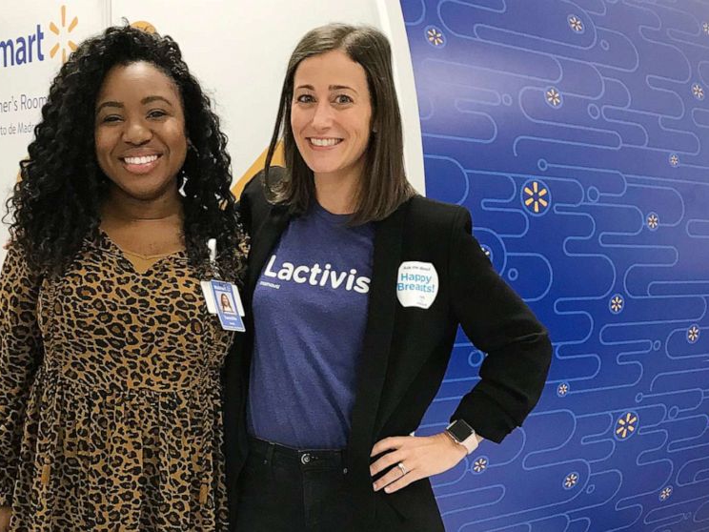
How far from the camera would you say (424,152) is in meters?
1.74

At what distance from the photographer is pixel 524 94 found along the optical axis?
1955mm

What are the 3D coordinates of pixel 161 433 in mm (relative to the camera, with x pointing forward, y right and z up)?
(1512, -353, -306)

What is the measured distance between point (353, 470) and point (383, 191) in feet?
1.60

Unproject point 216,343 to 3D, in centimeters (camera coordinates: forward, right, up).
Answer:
(154, -26, -14)

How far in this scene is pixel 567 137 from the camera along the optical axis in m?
2.05

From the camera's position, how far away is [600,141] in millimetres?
2137

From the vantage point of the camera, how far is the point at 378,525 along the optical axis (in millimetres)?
1469

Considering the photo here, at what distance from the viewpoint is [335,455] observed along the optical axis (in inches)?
56.8

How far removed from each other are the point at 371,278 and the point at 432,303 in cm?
12

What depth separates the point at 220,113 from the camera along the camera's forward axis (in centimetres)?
200

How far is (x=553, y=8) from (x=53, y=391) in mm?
1475

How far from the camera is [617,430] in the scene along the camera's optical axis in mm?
2267

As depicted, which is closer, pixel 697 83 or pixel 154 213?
pixel 154 213

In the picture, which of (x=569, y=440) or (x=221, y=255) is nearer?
(x=221, y=255)

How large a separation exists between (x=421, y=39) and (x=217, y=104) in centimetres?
53

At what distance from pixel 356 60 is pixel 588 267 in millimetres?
945

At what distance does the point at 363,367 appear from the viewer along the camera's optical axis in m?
1.44

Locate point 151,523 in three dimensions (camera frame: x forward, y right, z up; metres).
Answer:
(1.56, -0.39, -0.49)

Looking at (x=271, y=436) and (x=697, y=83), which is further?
(x=697, y=83)

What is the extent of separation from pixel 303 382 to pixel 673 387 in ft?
4.62
